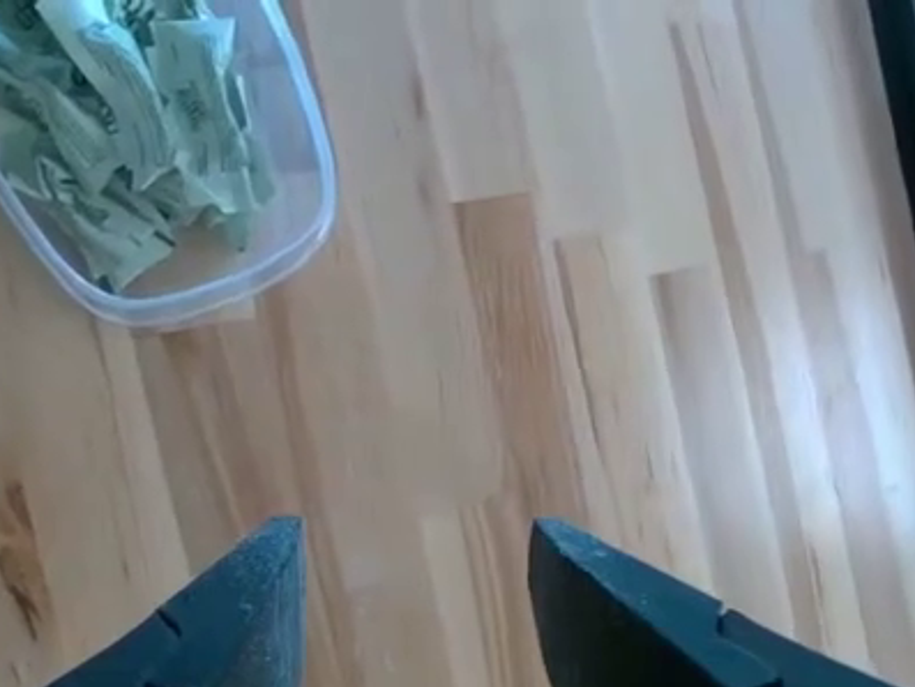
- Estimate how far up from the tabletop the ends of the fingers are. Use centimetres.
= 16.2
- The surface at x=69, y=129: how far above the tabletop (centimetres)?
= 3.6
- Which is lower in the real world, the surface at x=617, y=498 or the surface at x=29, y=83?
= surface at x=617, y=498
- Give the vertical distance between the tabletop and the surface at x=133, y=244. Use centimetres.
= 2.1
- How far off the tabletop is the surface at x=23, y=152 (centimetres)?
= 2.7
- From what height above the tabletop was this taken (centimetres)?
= 26.1
